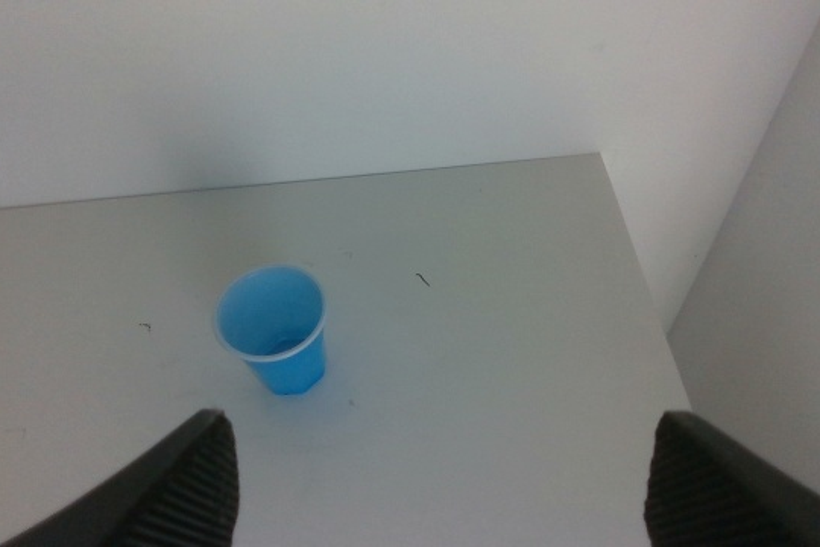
[request] left or right to line up w/ the cup? Reply in plain English.
[reply] Should be left.
[request] Along the approach axis, how far is the cup ahead of the jaws? No need to be exact. Reply in plain English.
[reply] Estimated 337 millimetres.
